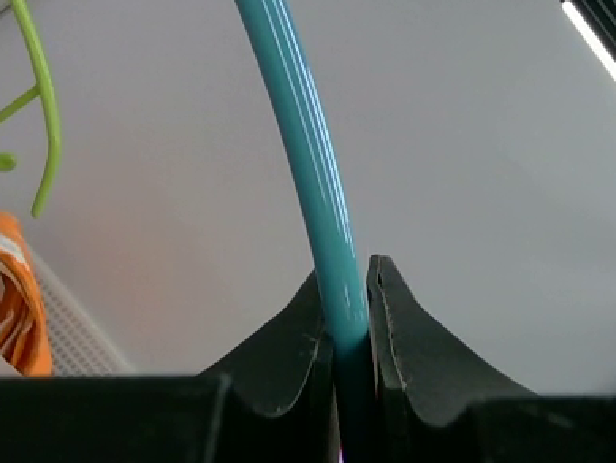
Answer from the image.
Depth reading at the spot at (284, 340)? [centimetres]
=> 9.4 cm.
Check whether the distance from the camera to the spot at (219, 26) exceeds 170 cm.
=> No.
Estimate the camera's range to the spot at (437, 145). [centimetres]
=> 88.6 cm.
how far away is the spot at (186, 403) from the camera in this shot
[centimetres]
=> 3.6 cm.
